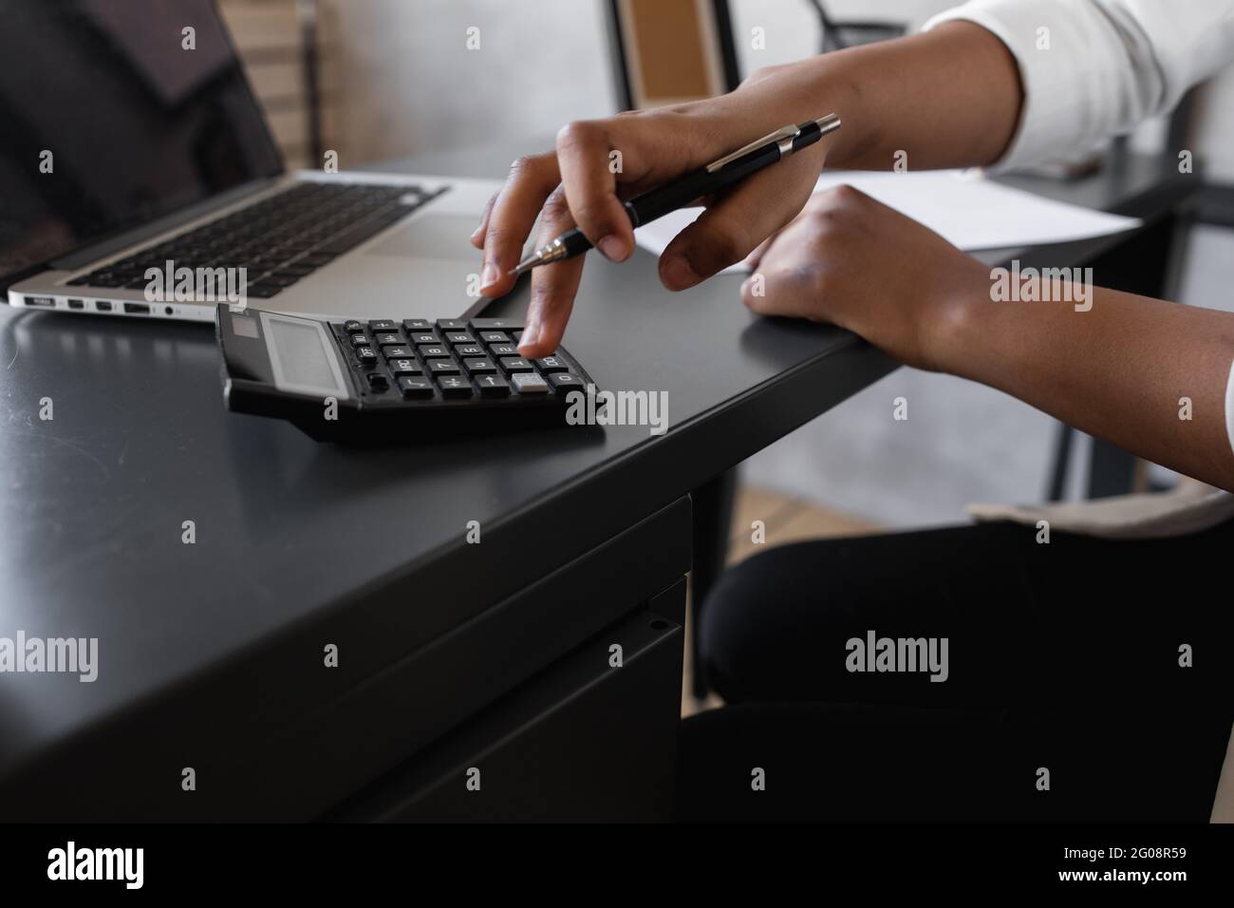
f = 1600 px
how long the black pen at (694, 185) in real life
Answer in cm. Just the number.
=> 14.0
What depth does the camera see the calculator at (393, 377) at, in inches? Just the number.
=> 22.0
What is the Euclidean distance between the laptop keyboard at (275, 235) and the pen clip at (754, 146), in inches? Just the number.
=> 9.8
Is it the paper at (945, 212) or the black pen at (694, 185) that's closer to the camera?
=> black pen
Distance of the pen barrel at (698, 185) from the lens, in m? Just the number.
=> 0.616
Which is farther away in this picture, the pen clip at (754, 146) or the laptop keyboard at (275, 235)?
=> laptop keyboard
